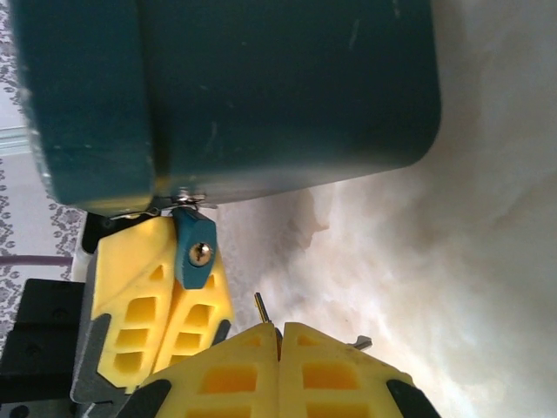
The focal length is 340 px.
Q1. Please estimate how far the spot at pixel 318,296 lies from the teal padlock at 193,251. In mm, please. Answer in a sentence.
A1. A string stretched from the spot at pixel 318,296 to the teal padlock at 193,251 would measure 88 millimetres.

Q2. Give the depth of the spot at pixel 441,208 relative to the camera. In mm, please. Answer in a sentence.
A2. The spot at pixel 441,208 appears at a camera distance of 96 millimetres.

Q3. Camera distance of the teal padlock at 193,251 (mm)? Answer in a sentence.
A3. In this image, the depth of the teal padlock at 193,251 is roughly 117 millimetres.

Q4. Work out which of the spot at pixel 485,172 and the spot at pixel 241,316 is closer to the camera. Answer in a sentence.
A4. In the depth comparison of the spot at pixel 485,172 and the spot at pixel 241,316, the closer one is the spot at pixel 485,172.

